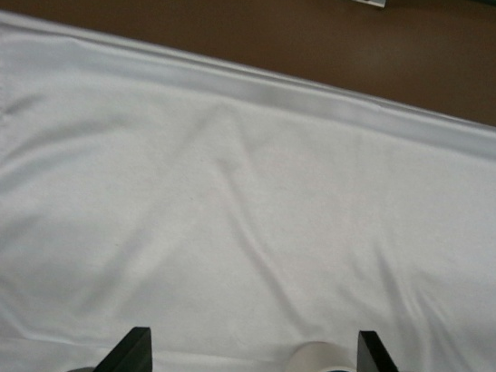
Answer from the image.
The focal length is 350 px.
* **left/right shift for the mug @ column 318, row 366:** right: 5.3 cm
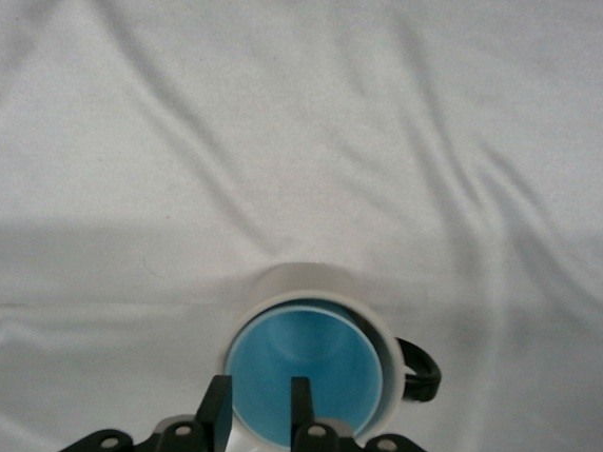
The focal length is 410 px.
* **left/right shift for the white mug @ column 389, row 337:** right: 6.6 cm
